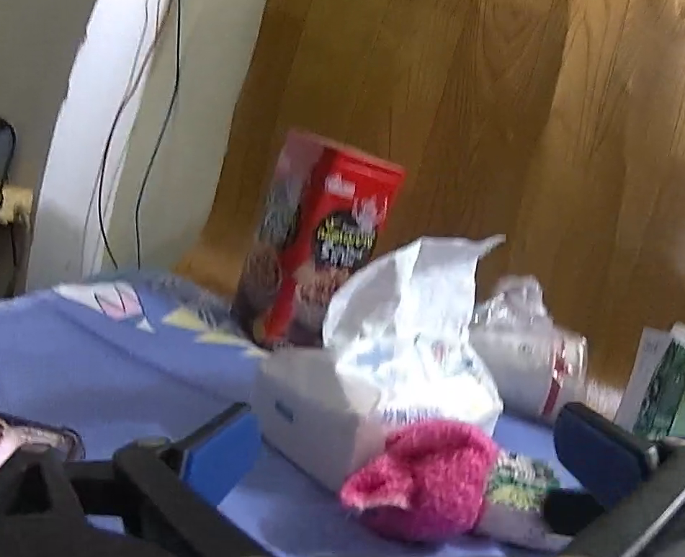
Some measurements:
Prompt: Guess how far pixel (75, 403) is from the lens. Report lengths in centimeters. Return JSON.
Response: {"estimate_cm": 26.6}

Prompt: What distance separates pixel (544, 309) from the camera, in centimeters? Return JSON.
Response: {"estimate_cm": 52.8}

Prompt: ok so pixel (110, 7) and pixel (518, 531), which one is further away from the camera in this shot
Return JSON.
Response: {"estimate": "pixel (110, 7)"}

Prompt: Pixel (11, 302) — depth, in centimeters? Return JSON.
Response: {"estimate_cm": 34.3}

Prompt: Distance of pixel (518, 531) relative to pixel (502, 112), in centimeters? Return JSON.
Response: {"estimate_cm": 45.5}

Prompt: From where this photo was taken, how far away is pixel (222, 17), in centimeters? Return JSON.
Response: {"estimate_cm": 62.8}

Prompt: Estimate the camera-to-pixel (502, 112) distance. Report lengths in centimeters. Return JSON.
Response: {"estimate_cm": 55.7}

